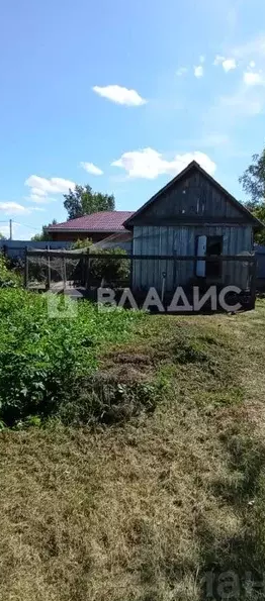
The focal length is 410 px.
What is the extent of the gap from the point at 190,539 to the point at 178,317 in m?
6.95

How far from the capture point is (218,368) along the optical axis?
17.6 ft

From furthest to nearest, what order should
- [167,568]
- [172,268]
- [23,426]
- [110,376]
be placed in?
1. [172,268]
2. [110,376]
3. [23,426]
4. [167,568]

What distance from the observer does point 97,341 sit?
5.94 meters

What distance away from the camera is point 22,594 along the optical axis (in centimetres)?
205

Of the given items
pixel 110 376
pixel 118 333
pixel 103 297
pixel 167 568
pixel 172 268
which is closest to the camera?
pixel 167 568

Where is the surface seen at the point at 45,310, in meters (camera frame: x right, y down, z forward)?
(-1.57, 0.18, 7.46)

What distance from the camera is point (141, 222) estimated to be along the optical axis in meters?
13.1

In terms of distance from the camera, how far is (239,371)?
5409 millimetres

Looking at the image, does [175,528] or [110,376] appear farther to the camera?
[110,376]

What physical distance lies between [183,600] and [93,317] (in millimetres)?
5737

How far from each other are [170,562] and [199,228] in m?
11.6

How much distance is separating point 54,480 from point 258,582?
152 cm

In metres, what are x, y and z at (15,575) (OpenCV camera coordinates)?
(-0.61, 1.44, 2.17)

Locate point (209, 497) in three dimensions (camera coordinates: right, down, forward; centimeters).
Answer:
(54, 137, 286)

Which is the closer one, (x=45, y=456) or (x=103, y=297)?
(x=45, y=456)

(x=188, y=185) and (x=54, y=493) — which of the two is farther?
(x=188, y=185)

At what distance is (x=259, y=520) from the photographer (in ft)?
8.51

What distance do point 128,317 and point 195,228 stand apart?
5860 millimetres

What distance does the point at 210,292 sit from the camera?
12218 millimetres

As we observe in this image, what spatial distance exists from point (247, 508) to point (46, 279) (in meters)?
11.0

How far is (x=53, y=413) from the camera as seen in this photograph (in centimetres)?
397

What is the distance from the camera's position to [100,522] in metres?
2.58
